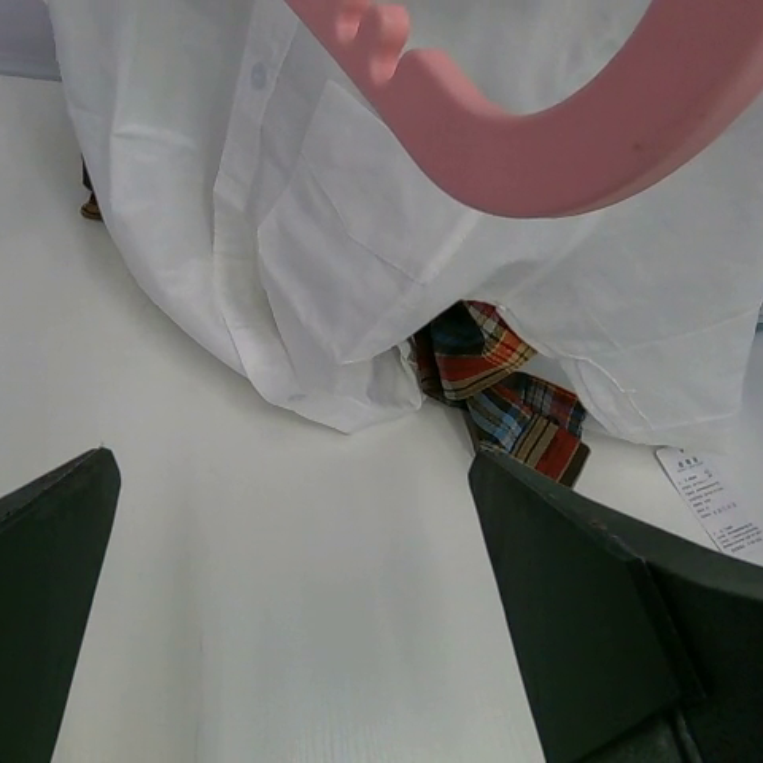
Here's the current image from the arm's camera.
The along-axis distance from the fingertips to the plaid shirt at pixel (469,356) works out to 20.4 centimetres.
Centering the tool tip on the plaid shirt at pixel (469,356) calls for a sideways translation of 11.2 centimetres to the right.
